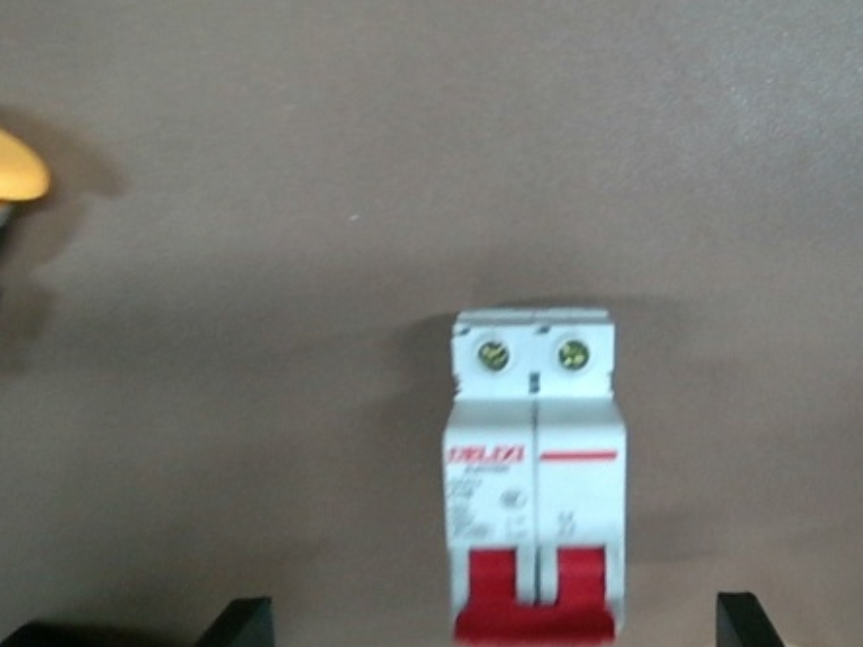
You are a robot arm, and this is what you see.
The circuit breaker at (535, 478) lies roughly 37 millimeters from the fingertips.
